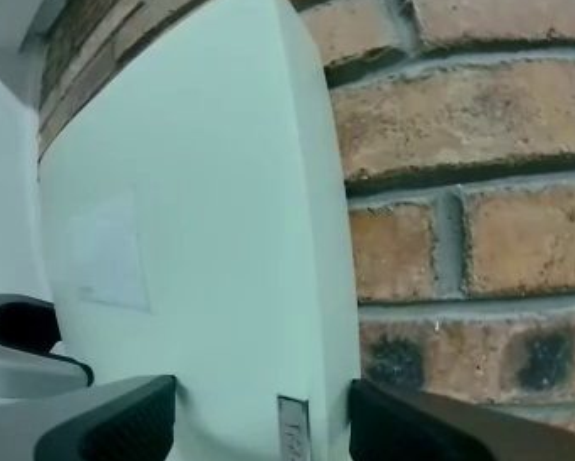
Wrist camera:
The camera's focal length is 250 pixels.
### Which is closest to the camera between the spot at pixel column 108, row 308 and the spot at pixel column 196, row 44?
The spot at pixel column 196, row 44 sits closer.

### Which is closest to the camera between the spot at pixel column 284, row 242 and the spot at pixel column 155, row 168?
The spot at pixel column 284, row 242 sits closer.

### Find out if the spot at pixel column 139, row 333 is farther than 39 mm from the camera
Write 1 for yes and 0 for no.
1

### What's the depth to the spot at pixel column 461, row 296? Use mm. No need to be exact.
About 104 mm from the camera.

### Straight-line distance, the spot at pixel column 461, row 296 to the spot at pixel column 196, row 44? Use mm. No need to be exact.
Just about 150 mm.

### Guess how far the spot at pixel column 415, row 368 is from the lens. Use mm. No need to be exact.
About 113 mm.

